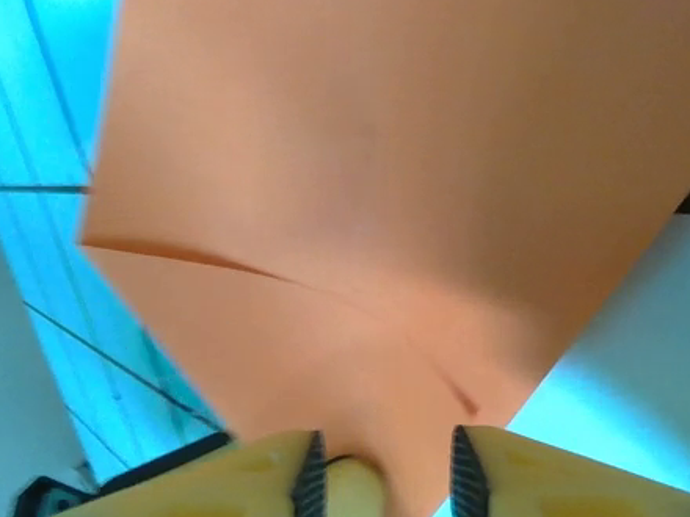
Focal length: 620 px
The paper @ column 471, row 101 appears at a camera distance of 9.4 cm.
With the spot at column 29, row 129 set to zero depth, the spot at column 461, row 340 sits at -19.7 cm.
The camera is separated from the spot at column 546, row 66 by 8.2 cm.
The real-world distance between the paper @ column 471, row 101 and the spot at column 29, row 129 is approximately 28.4 cm.
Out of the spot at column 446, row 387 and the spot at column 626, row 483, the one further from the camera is the spot at column 446, row 387.
